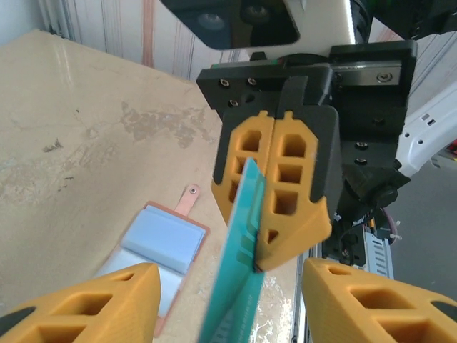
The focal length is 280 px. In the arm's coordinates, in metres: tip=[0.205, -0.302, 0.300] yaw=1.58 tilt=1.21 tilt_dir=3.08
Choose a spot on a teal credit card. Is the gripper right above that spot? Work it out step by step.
Teal credit card: pixel (240, 285)
Going straight down, the gripper lands at: (228, 271)
Error right in the picture ≈ 0.008 m
Error up in the picture ≈ 0.000 m
Picture right, in the arm's axes = (cos(yaw), sin(yaw)) = (cos(1.58), sin(1.58)) = (-0.009, 1.000)
Picture up, in the arm's axes = (-sin(yaw), cos(yaw)) = (-1.000, -0.009)
Move = error right × picture right + error up × picture up = 0.008 × (-0.009, 1.000) + 0.000 × (-1.000, -0.009) = (0.000, 0.008) m
Target = tip + move = (0.205, -0.302) + (0.000, 0.008) = (0.205, -0.294) m
Length of the move = √(0.000² + 0.008²) = 0.008 m
Lined up (within 0.02 m)? 0.008 < 0.02, so yes
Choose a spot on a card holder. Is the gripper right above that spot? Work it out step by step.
Card holder: pixel (160, 243)
Going straight down, the gripper lands at: (228, 271)
Error right in the picture ≈ -0.039 m
Error up in the picture ≈ 0.146 m
Picture right, in the arm's axes = (cos(yaw), sin(yaw)) = (cos(1.58), sin(1.58)) = (-0.009, 1.000)
Picture up, in the arm's axes = (-sin(yaw), cos(yaw)) = (-1.000, -0.009)
Move = error right × picture right + error up × picture up = -0.039 × (-0.009, 1.000) + 0.146 × (-1.000, -0.009) = (-0.146, -0.040) m
Target = tip + move = (0.205, -0.302) + (-0.146, -0.040) = (0.059, -0.342) m
Length of the move = √((-0.146)² + (-0.040)²) = 0.151 m
Lined up (within 0.02 m)? 0.151 ≥ 0.02, so no
